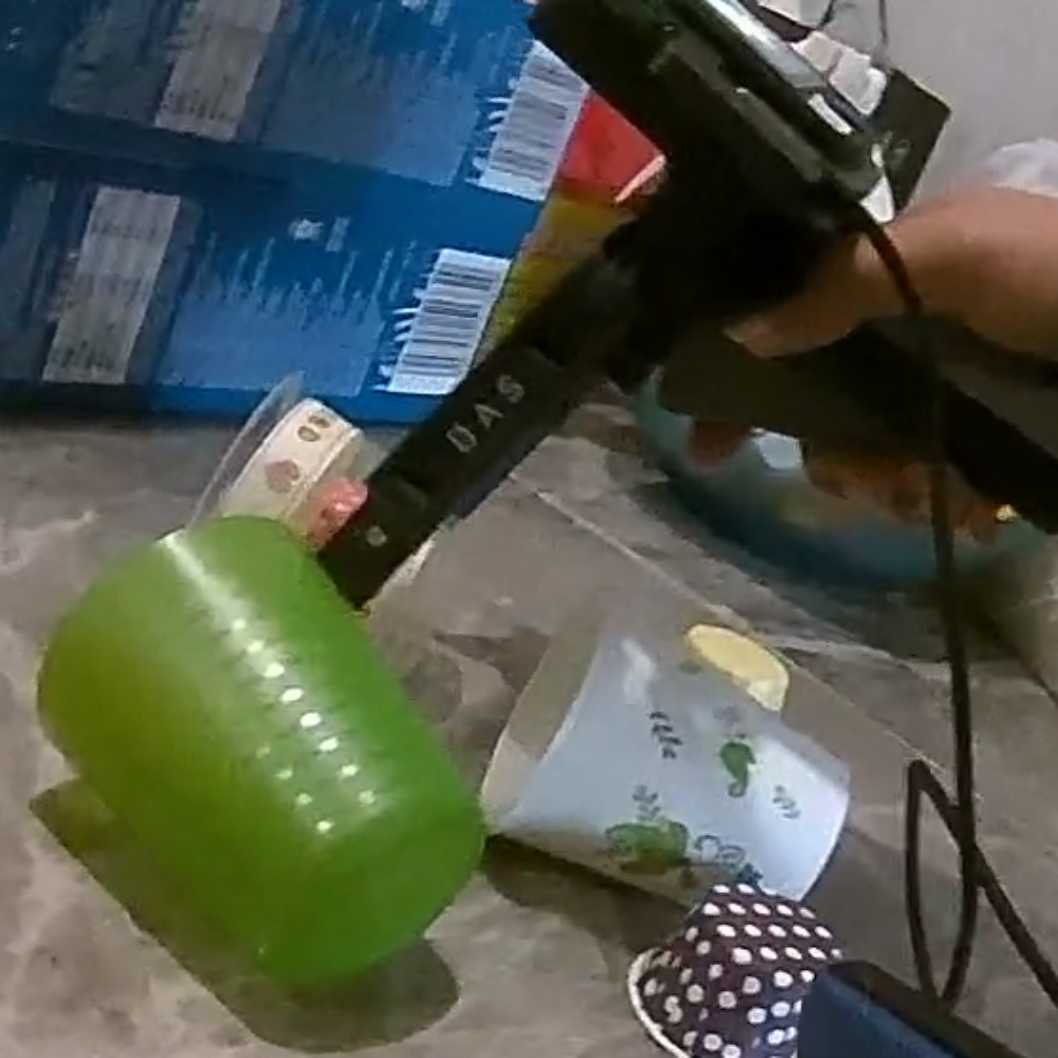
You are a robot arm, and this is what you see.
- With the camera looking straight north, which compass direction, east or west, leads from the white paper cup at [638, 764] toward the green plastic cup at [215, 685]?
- West
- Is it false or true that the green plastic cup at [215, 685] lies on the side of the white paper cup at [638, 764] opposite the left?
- False
